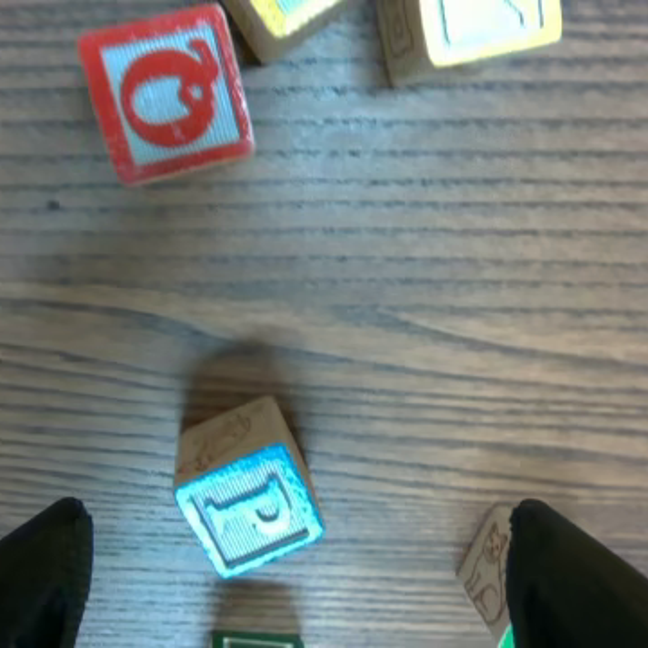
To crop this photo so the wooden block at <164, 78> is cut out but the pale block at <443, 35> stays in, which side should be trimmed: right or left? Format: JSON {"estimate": "left"}
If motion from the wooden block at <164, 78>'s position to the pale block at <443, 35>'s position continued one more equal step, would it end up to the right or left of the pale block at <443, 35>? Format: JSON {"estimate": "right"}
